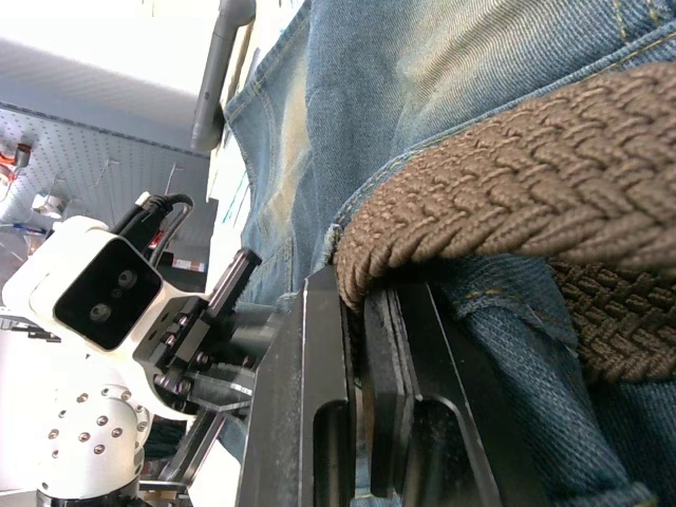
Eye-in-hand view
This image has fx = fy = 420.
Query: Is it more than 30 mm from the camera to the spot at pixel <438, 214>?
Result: Yes.
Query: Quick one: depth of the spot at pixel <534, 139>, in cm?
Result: 6.3
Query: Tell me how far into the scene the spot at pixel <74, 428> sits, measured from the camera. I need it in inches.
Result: 8.9
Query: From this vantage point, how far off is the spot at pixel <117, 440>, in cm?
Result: 23.2
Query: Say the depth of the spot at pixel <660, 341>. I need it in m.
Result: 0.080
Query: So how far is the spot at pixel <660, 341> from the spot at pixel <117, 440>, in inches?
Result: 10.2
